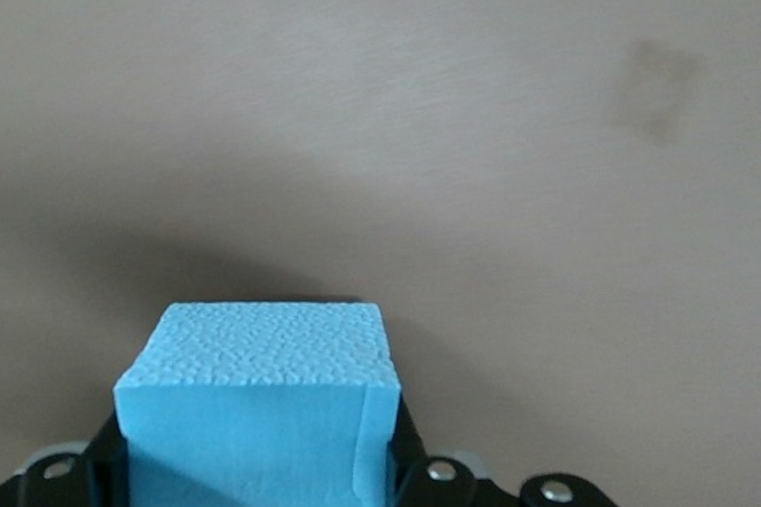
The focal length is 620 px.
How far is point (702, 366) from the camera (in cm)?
18.4
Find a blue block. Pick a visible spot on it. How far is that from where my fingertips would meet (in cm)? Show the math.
Where the fingertips would meet: at (266, 412), depth ≈ 16.4 cm
Blue block: at (256, 409), depth ≈ 12.7 cm
Forward = object depth - fingertip depth = 12.7 - 16.4 = -3.7 cm
Right of the fingertips ≈ 0.0 cm
Down from the fingertips ≈ -1.5 cm
Distance = sqrt(forward^2 + right^2 + down^2) = sqrt((-3.7)^2 + 0.0^2 + (-1.5)^2) = 4.0 cm
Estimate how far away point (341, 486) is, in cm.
13.1
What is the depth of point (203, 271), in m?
0.180
